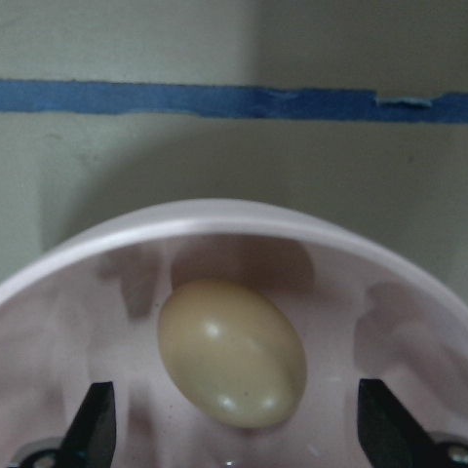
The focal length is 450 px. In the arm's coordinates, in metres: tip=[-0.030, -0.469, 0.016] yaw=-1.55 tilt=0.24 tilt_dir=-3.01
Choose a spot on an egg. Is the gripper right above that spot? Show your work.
Egg: pixel (232, 353)
Where the gripper would land: (233, 397)
Gap right in the image ≈ -0.002 m
Gap up in the image ≈ 0.028 m
Image right, in the arm's axes = (cos(yaw), sin(yaw)) = (cos(-1.55), sin(-1.55)) = (0.021, -1.000)
Image up, in the arm's axes = (-sin(yaw), cos(yaw)) = (1.000, 0.021)
Move = gap right * image right + gap up * image up = -0.002 * (0.021, -1.000) + 0.028 * (1.000, 0.021) = (0.028, 0.003) m
Target = tip + move = (-0.030, -0.469) + (0.028, 0.003) = (-0.002, -0.466) m
Distance to move = sqrt(0.028^2 + 0.003^2) = 0.028 m
Lined up (within 0.02 m)? 0.028 >= 0.02, so no
